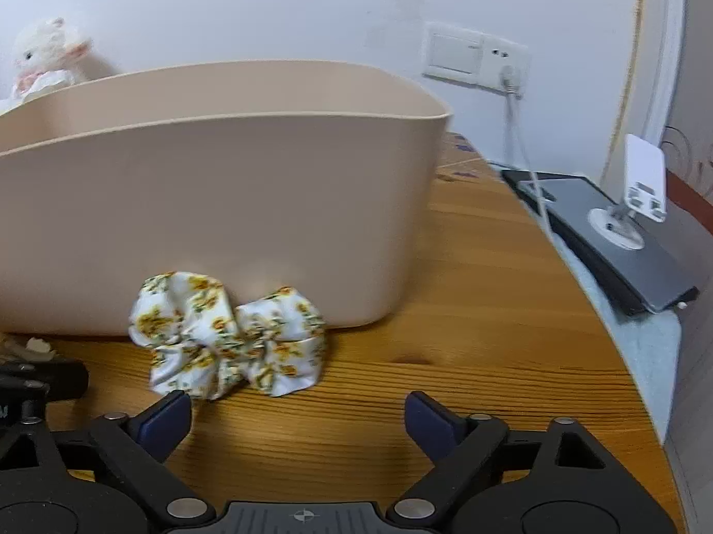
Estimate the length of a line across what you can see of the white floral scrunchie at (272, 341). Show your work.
True size ≈ 8.5 cm
Edge pixels: (129, 327), (323, 351)
Apparent size = √((323 - 129)² + (351 - 327)²) = 195 px
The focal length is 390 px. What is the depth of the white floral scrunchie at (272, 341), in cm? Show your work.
Distance from the camera = focal length × true size / apparent size = 390 × 8.5 / 195 = 17.0 cm
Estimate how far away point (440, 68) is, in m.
0.47
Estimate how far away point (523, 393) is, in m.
0.17
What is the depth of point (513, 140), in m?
0.52
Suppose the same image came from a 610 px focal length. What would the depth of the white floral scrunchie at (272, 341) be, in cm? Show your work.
Distance from the camera = focal length × true size / apparent size = 610 × 8.5 / 195 = 26.6 cm
